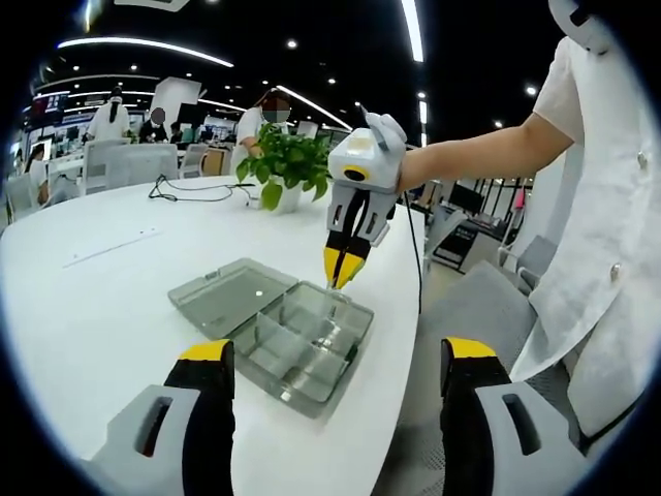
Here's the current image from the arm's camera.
1. Camera distance of the point at 321,306? Tell me briefly.
Roughly 12.1 inches from the viewpoint.
2. Can you tell how much farther the camera is from the point at 211,150 than from the point at 285,203? Tell me briefly.
Roughly 120.8 inches.
3. Compute the depth of the point at 387,182 in camera coordinates. Tell me briefly.
8.8 inches from the camera.
4. distance camera the point at 199,335
Tell me briefly.
8.5 inches.
5. What's the z-distance of the point at 251,238 from the camera? Tell me briefly.
Approximately 19.8 inches.
6. Estimate the camera's range to the point at 184,129. Answer in a sentence.
Its depth is about 98.7 inches.
7. What distance is there between the point at 199,335 and the point at 387,182? Tell me briefly.
approx 11.3 inches
